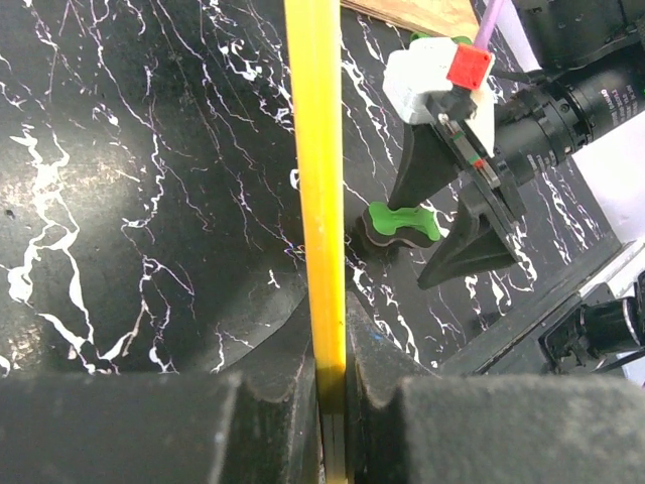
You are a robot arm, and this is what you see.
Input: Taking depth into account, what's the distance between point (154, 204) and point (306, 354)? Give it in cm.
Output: 25.6 cm
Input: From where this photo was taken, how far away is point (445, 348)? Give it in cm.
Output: 40.6 cm
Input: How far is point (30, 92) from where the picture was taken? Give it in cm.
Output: 29.7 cm
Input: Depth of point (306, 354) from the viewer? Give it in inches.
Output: 3.5 in
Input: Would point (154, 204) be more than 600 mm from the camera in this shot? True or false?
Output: false
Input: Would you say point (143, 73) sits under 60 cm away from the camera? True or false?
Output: true
